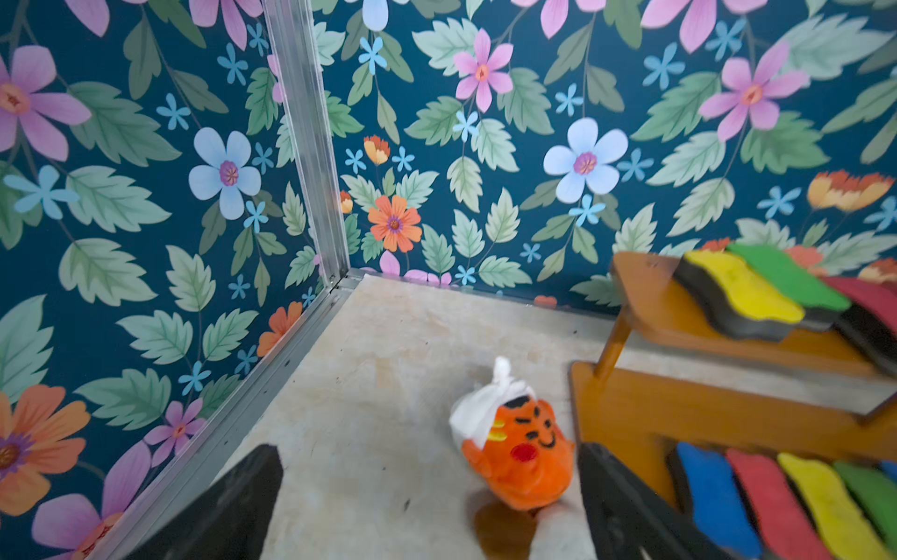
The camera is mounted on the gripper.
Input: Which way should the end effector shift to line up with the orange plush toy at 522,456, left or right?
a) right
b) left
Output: a)
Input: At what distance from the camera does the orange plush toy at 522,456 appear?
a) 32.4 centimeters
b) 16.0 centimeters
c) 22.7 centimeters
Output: c)
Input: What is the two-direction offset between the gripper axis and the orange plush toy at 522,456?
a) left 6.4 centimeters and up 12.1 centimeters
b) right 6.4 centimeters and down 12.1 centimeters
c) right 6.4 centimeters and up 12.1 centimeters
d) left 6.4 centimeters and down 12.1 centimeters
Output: b)
